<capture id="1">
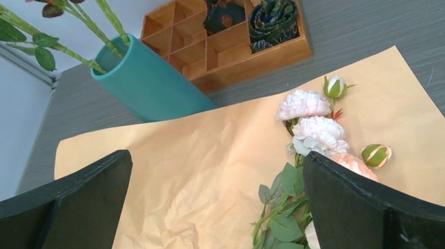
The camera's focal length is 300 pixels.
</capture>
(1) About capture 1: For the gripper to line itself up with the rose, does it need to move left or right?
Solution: Right.
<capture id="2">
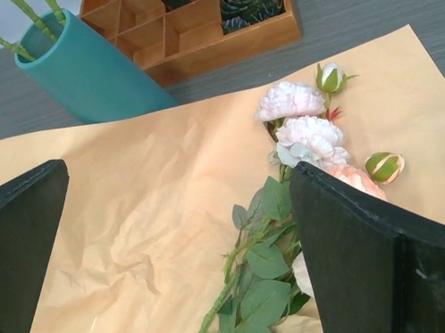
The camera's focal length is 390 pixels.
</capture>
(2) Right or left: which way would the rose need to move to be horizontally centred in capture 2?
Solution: Left.
